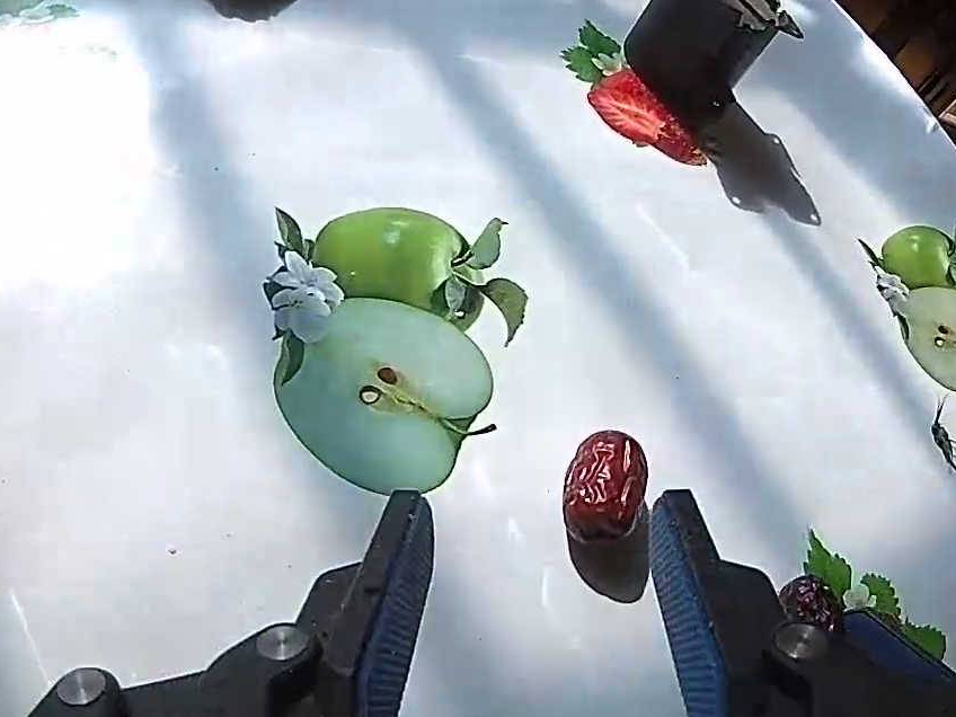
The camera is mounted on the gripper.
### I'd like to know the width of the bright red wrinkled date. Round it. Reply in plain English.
The physical width of the bright red wrinkled date comes out to 2 centimetres.

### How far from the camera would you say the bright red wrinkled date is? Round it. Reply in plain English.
The camera is separated from the bright red wrinkled date by 17 centimetres.

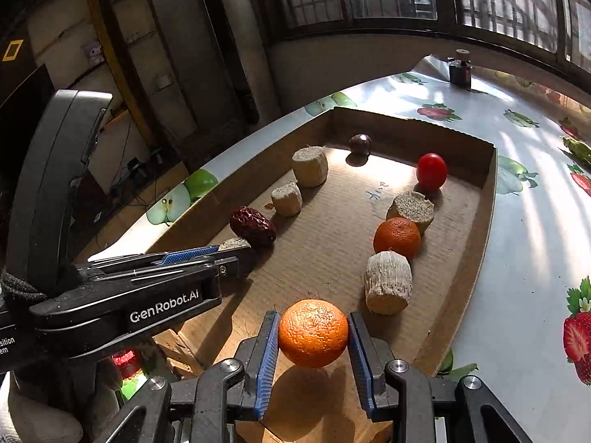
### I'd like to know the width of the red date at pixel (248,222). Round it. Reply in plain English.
The physical width of the red date at pixel (248,222) comes out to 2 centimetres.

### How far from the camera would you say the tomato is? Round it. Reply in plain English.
The camera is separated from the tomato by 18 centimetres.

